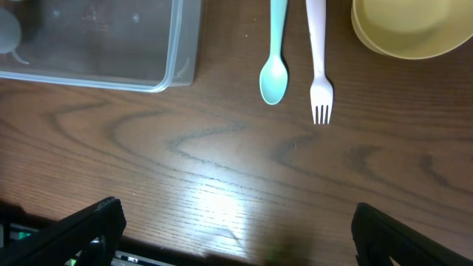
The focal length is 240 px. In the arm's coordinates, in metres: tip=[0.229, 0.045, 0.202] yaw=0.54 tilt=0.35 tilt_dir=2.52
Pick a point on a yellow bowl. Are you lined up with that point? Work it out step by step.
Yellow bowl: pixel (408, 29)
Where the gripper would land: (259, 141)
Error right in the picture ≈ 0.162 m
Error up in the picture ≈ 0.130 m
Picture right, in the arm's axes = (cos(yaw), sin(yaw)) = (cos(0.54), sin(0.54)) = (0.858, 0.514)
Picture up, in the arm's axes = (-sin(yaw), cos(yaw)) = (-0.514, 0.858)
Move = error right × picture right + error up × picture up = 0.162 × (0.858, 0.514) + 0.130 × (-0.514, 0.858) = (0.072, 0.195) m
Goal = tip + move = (0.229, 0.045) + (0.072, 0.195) = (0.301, 0.240) m
Distance to move = √(0.072² + 0.195²) = 0.208 m
Lined up (within 0.02 m)? 0.208 ≥ 0.02, so no
